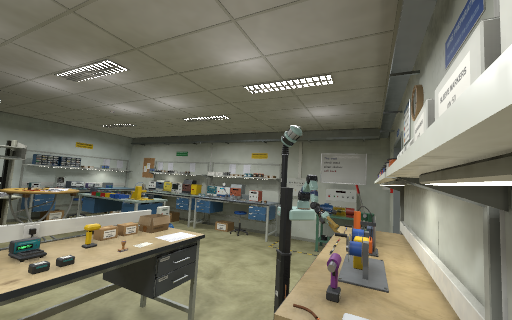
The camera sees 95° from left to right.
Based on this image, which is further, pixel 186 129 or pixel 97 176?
pixel 97 176

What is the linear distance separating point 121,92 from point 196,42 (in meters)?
2.252

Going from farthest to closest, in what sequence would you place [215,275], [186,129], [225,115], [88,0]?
[186,129]
[225,115]
[215,275]
[88,0]

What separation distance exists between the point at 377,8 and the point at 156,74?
2574 mm

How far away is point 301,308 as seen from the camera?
102.3cm

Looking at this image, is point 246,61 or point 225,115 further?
point 225,115

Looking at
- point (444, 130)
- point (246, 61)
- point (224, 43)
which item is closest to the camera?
point (444, 130)

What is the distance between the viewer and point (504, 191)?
0.618m

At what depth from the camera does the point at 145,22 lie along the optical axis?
2012mm

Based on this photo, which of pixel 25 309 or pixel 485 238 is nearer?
pixel 485 238

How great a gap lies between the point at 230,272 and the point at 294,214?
2.236 meters

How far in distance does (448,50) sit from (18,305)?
13.634ft

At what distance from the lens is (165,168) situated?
7.878m

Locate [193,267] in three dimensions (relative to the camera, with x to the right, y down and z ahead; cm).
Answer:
(-57.6, 99.1, 214.9)

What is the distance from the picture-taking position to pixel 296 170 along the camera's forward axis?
19.280 ft

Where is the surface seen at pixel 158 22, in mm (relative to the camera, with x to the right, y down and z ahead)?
(-837, -1181, 2002)

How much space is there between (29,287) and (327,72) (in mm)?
2986

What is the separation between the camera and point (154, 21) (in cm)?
199.2

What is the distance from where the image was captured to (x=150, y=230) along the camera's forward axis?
85.71 inches

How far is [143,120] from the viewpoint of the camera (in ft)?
18.949

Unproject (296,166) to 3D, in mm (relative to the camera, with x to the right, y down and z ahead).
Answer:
(1023, 164, 5887)

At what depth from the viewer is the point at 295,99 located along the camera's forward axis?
368.7 centimetres

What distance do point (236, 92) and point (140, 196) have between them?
303.3 centimetres
